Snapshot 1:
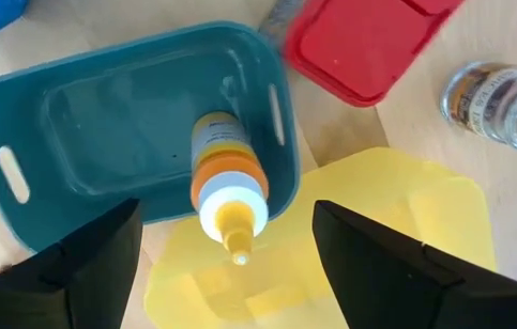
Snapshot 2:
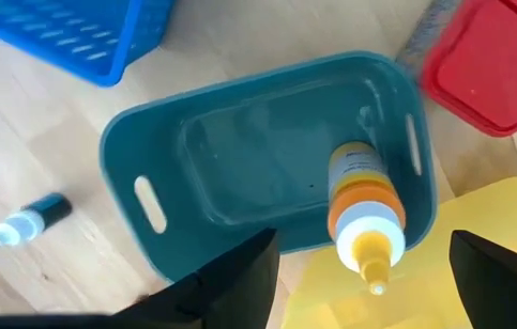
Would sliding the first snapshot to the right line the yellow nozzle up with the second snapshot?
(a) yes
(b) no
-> (a)
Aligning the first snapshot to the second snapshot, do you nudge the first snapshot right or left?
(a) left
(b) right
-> (b)
